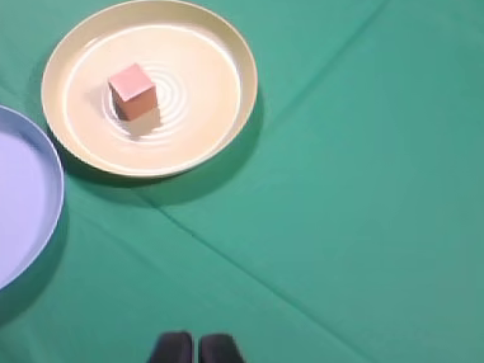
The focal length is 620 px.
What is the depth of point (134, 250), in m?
0.494
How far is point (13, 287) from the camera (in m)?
0.485
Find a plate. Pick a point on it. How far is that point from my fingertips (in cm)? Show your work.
Where the fingertips would meet: pixel (188, 322), depth ≈ 12.1 cm
Plate: pixel (217, 74), depth ≈ 55.9 cm
Ahead = object depth - fingertip depth = 55.9 - 12.1 = 43.8 cm
Right of the fingertips ≈ 2.2 cm
Down from the fingertips ≈ -13.1 cm
Total distance = sqrt(ahead^2 + right^2 + down^2) = sqrt(43.8^2 + 2.2^2 + (-13.1)^2) = 45.8 cm
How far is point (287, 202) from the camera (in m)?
0.506
